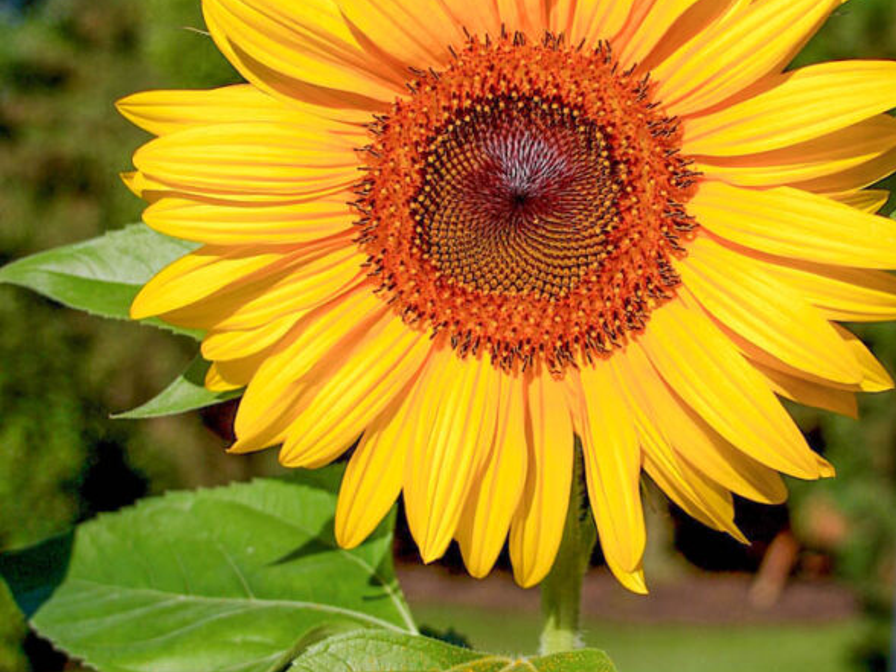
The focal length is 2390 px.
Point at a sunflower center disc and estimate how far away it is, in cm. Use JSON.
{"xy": [526, 201], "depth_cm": 53.3}
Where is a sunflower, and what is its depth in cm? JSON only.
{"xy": [532, 194], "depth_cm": 53.3}
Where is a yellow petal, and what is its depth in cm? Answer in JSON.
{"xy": [808, 107], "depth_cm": 48.9}
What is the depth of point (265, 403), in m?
0.499
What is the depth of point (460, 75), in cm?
50.9
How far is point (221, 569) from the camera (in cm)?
57.6
